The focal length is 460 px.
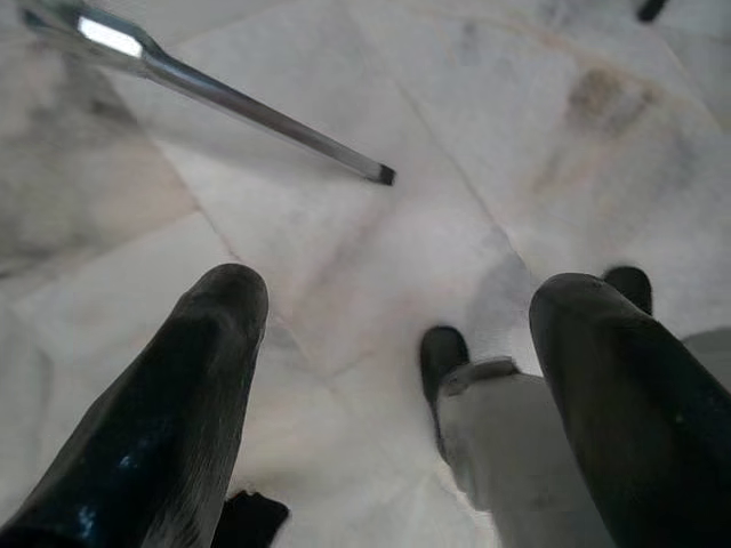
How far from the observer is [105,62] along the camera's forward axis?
0.983 feet

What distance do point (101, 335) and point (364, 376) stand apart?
0.36m

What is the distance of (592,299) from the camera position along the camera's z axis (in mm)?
85

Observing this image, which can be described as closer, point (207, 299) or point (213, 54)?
point (207, 299)

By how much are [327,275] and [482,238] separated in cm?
21.0

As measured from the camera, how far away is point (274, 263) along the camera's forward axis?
0.61 metres

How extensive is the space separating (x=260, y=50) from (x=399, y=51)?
18.1 cm

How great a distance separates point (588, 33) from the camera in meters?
0.59

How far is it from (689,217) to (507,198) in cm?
23.9

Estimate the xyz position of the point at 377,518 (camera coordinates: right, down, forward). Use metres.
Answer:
(0.014, 0.329, 0.618)

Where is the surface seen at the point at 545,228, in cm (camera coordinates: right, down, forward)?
(23.3, -6.1, 60.1)

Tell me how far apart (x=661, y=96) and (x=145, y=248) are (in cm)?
71.0

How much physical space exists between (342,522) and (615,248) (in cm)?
51.7

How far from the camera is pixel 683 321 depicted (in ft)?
1.97

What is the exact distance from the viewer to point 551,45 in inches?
23.32

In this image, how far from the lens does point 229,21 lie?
0.60m

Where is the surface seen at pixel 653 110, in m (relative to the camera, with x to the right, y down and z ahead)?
(0.373, -0.215, 0.595)

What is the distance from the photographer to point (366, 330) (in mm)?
613

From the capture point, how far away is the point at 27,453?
2.104 ft

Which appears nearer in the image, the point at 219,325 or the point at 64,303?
the point at 219,325

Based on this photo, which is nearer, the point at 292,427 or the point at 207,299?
the point at 207,299
